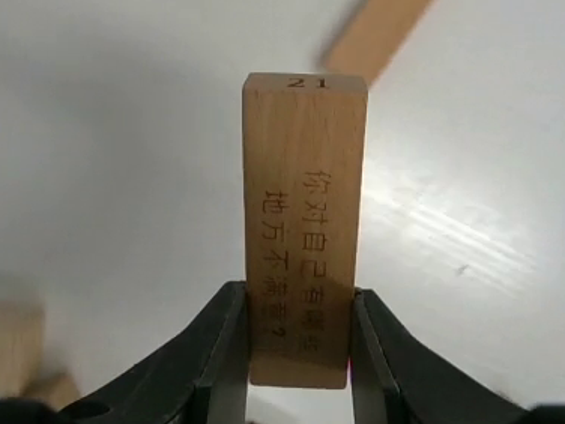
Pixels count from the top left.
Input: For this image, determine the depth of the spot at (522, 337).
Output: 30.2cm
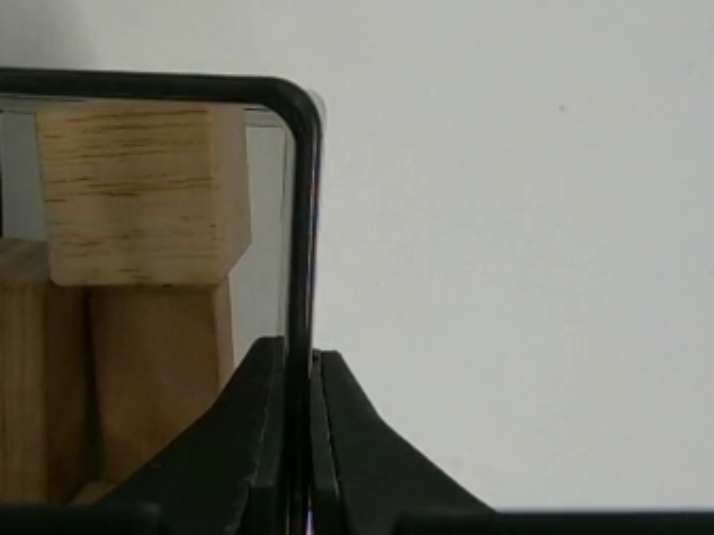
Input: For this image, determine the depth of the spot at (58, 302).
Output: 12.4cm
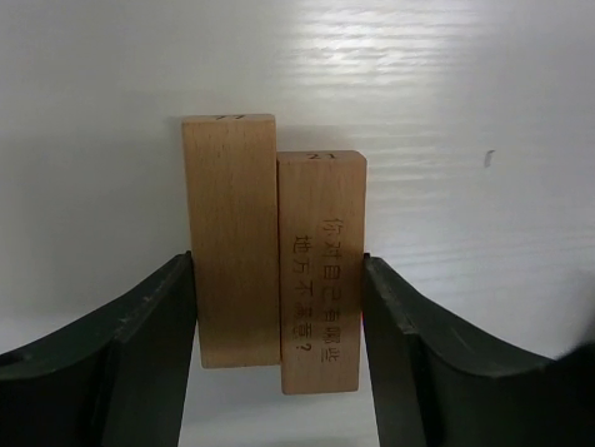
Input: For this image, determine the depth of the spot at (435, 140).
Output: 14.9cm
